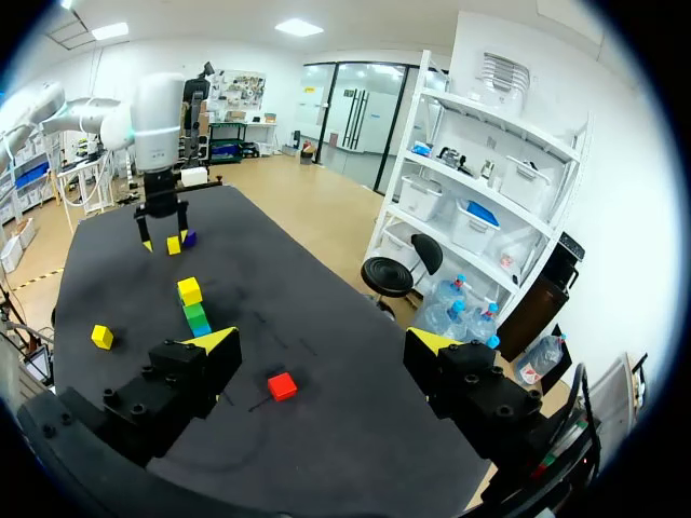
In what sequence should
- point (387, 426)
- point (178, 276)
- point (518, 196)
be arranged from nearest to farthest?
point (387, 426)
point (178, 276)
point (518, 196)

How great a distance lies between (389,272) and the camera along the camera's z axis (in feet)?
4.134

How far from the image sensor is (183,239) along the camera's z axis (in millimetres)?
468

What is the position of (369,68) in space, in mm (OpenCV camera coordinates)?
(618, -2939, 2745)

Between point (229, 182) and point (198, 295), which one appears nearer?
point (198, 295)

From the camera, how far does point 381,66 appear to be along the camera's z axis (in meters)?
2.581

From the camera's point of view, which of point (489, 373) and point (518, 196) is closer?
point (489, 373)

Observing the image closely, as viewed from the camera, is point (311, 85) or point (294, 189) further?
point (311, 85)

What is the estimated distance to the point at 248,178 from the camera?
120.52 inches

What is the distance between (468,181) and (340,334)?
1.168m

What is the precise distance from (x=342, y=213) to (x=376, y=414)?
248.8 centimetres

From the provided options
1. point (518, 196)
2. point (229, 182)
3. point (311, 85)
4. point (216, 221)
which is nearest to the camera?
point (216, 221)

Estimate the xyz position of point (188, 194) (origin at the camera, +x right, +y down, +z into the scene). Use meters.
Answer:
(-0.553, -0.221, 0.742)

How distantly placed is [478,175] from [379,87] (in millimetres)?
2476

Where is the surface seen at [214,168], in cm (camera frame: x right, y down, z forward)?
(-193.4, -137.6, 325.7)

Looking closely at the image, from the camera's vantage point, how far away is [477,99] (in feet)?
2.996

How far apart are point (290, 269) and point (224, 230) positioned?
0.244 m

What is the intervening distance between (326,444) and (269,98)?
5.068m

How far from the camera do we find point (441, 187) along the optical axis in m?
1.431

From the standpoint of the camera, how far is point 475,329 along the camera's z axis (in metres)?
0.955

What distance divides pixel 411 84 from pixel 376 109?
73.6 cm

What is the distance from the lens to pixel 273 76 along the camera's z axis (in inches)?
138.36

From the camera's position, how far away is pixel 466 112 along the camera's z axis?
1.167m
